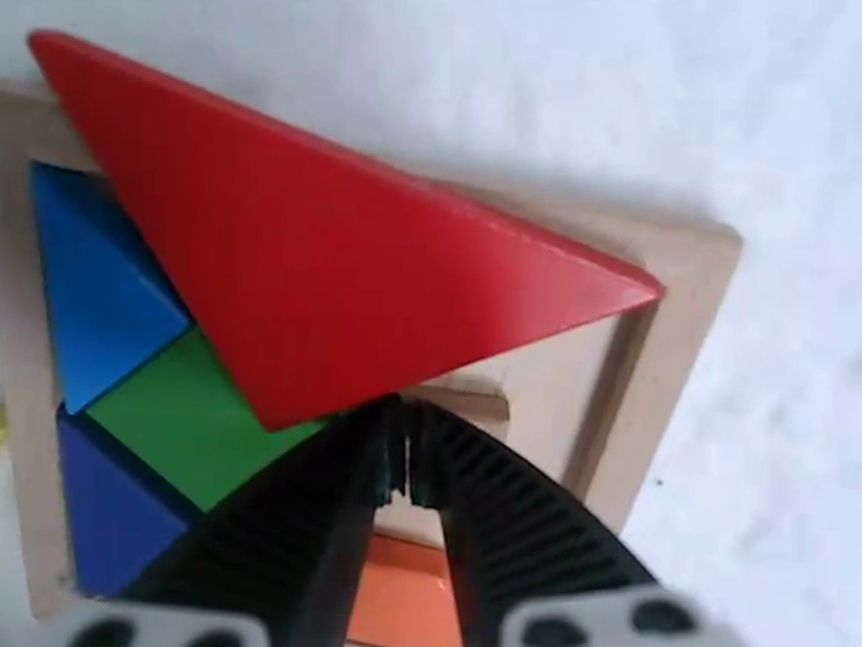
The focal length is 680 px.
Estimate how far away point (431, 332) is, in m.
0.104
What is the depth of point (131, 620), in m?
0.071
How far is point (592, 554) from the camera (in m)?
0.087
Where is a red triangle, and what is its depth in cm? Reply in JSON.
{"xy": [343, 279], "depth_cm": 10.3}
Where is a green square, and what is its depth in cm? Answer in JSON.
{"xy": [179, 412], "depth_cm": 12.1}
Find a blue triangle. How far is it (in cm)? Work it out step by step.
Location: (119, 312)
Opposite edges: (90, 177), (130, 373)
Size in pixels = sqrt((130 - 90)^2 + (373 - 177)^2) = 200 px
Physical size: about 3.3 cm
Distance from the camera = focal length * physical size / size in pixels = 680 * 3.3 / 200 = 11.2 cm
